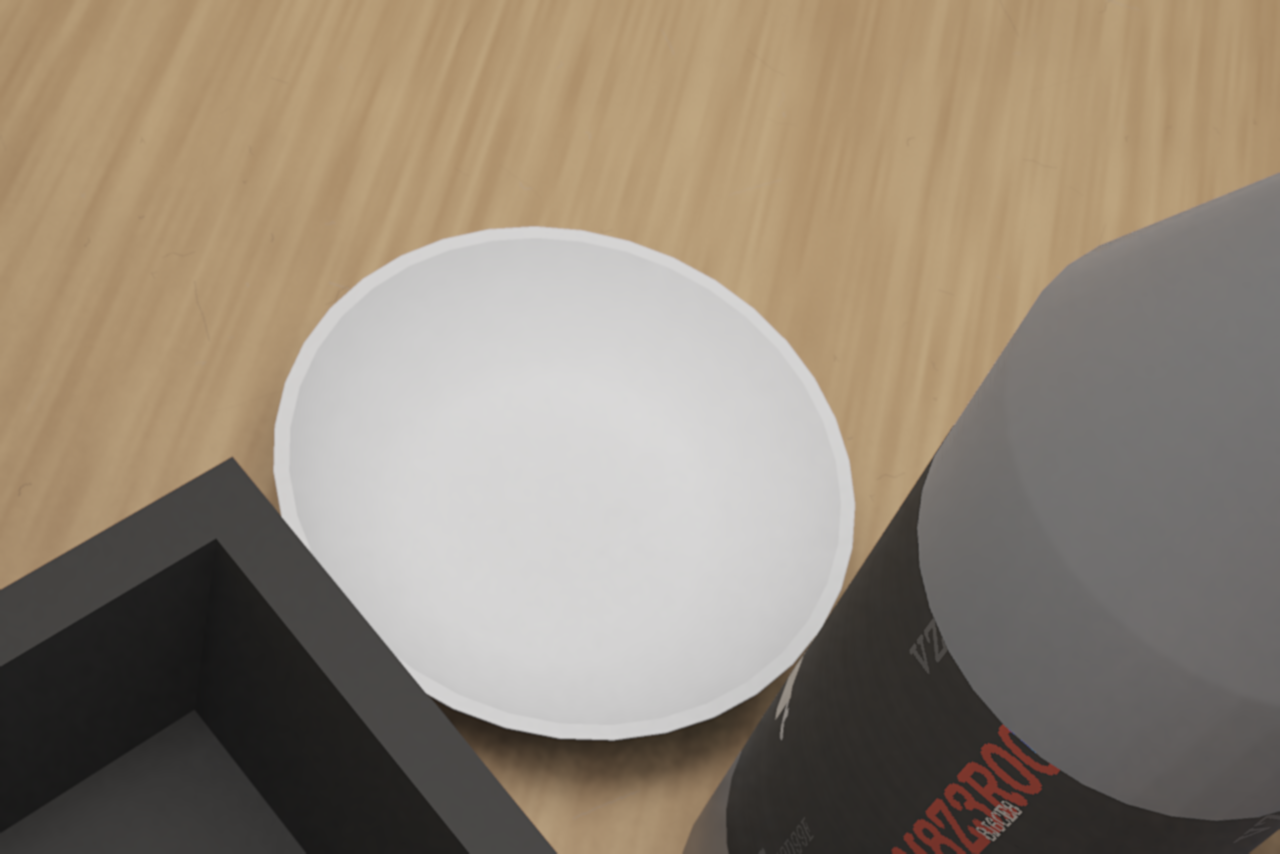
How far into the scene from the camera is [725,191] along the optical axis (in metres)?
0.54

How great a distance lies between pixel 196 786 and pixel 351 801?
52mm

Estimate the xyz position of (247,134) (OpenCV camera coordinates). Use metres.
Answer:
(-0.093, -0.069, 0.517)

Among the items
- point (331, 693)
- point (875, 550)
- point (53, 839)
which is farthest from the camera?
point (53, 839)

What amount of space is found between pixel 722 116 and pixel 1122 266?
279 mm

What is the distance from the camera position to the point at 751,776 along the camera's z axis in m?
0.39

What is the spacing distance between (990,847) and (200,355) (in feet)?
0.75

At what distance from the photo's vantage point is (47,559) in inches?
17.67

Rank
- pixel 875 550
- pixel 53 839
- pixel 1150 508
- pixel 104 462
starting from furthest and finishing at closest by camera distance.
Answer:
pixel 104 462 > pixel 53 839 > pixel 875 550 > pixel 1150 508

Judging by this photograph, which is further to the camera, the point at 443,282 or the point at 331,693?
the point at 443,282

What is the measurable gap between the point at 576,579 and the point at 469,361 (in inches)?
2.21

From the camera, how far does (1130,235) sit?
0.973ft

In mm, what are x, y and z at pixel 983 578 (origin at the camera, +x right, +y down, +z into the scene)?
(47, 21, 296)

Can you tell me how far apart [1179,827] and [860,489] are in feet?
0.67

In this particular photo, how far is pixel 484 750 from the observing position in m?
0.45

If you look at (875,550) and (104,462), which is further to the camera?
(104,462)

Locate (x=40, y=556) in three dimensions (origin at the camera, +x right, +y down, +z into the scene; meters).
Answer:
(-0.123, 0.027, 0.449)

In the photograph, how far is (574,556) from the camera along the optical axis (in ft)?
1.55

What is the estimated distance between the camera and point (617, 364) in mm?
495

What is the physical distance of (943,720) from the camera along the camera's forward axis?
1.037ft

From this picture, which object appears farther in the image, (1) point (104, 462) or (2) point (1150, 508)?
(1) point (104, 462)

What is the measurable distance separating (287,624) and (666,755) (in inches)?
4.48

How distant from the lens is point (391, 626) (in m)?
0.44
